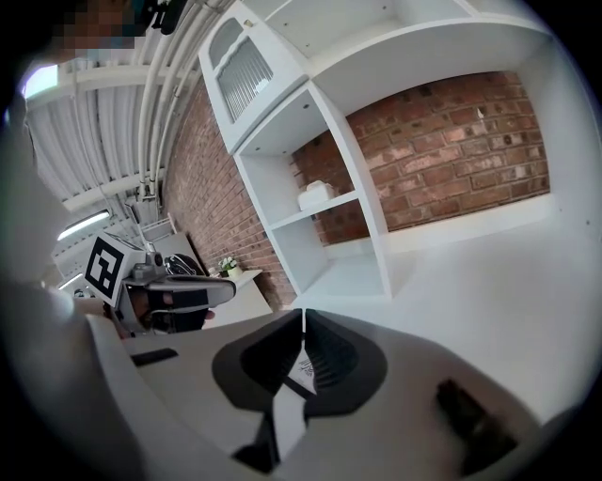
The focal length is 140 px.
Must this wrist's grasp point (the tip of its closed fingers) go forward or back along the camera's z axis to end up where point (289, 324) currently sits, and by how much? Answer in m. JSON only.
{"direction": "back", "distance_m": 0.018}

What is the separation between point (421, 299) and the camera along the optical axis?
24.3 cm

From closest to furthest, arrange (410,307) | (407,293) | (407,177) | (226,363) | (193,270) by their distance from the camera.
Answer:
(226,363), (410,307), (407,293), (407,177), (193,270)

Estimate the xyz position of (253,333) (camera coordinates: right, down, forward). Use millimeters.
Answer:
(-28, 51, 67)

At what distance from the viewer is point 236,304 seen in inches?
33.96

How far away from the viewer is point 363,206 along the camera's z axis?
25.0cm

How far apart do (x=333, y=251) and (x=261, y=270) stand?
0.695m

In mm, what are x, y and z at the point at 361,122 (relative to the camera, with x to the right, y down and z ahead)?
(207, -431, 415)

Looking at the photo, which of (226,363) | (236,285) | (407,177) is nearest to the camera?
(226,363)

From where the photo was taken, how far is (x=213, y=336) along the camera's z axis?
56 millimetres

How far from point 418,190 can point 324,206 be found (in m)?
0.398

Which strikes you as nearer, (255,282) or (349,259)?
(349,259)

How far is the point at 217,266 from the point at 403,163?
194.2 centimetres

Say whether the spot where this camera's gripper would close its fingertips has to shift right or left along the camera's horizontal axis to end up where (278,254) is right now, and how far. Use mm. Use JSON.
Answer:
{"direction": "left", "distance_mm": 72}

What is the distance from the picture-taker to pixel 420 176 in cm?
39.3

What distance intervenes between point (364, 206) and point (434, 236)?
33.8cm

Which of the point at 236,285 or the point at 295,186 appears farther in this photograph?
the point at 236,285

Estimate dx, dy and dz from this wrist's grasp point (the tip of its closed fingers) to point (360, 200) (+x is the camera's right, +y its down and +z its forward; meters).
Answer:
(0.109, -0.126, 0.141)

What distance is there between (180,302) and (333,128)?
340 millimetres

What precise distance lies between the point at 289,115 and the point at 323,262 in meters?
0.514

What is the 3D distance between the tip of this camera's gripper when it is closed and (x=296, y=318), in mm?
11

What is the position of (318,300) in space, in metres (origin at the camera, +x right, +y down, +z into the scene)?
(0.040, 0.181, 0.406)

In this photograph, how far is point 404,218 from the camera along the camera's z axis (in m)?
0.474

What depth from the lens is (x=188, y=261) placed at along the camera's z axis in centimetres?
102.8

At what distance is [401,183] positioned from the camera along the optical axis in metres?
0.438

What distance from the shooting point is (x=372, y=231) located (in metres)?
0.259
